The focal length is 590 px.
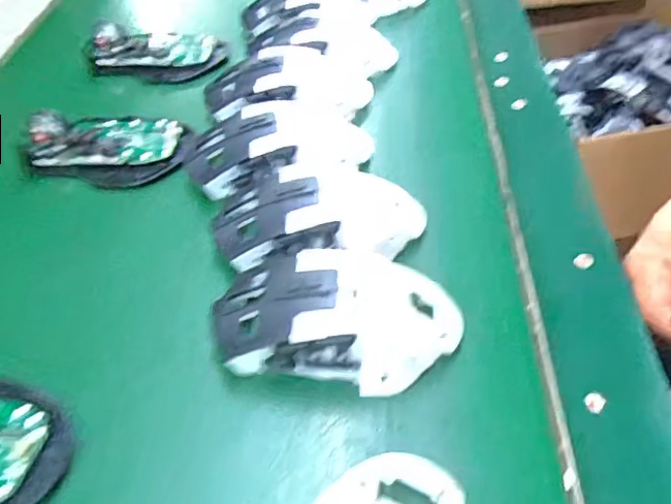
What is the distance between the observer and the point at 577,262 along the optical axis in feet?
1.04

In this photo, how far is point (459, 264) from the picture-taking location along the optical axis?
1.051 feet

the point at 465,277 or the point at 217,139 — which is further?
the point at 217,139

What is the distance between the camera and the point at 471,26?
0.53 meters

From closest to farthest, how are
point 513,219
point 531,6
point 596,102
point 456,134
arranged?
1. point 513,219
2. point 456,134
3. point 596,102
4. point 531,6

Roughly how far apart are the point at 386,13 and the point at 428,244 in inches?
11.48

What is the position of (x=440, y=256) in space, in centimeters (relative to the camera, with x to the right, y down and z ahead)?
(5.7, 0.3, 32.4)

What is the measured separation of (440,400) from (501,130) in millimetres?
219

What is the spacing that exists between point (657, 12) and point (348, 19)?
1.03 meters

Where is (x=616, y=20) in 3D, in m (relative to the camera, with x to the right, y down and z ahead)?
(0.586, -0.483, 1.232)

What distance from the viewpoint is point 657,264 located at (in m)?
0.38

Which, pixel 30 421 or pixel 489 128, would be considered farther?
pixel 489 128

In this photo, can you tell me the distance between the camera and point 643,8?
3.981 ft

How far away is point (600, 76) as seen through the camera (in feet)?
3.58

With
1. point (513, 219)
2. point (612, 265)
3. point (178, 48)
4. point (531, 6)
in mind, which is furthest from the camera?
point (531, 6)

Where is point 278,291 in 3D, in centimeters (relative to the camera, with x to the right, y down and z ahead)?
(-2.7, 1.8, 27.4)

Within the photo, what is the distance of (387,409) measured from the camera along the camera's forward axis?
0.863 feet

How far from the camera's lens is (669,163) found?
95.1 cm

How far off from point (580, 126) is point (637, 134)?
0.11m

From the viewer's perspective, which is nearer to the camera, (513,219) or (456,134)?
(513,219)

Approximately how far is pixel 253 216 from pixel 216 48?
0.24 m

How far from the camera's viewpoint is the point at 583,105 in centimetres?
105.5

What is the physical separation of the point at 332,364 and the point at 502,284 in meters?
0.10
